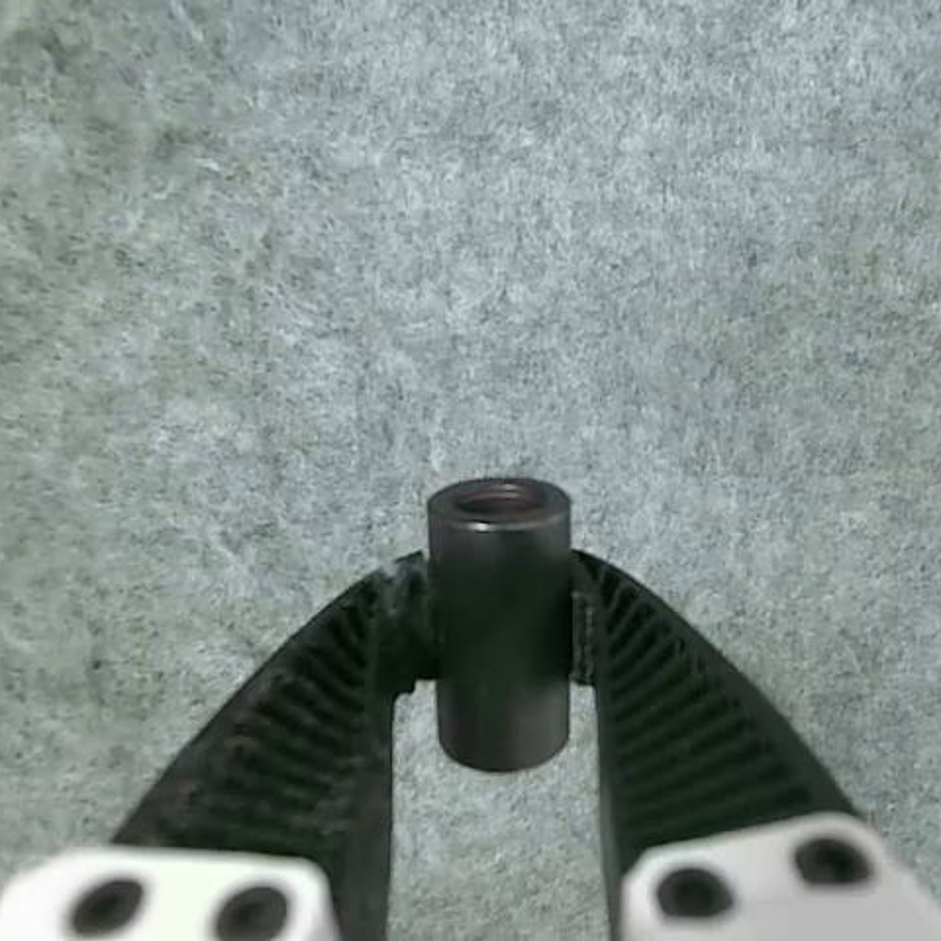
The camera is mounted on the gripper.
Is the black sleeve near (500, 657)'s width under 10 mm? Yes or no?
no

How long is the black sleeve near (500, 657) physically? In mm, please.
44 mm

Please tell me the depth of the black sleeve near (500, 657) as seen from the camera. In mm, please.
126 mm

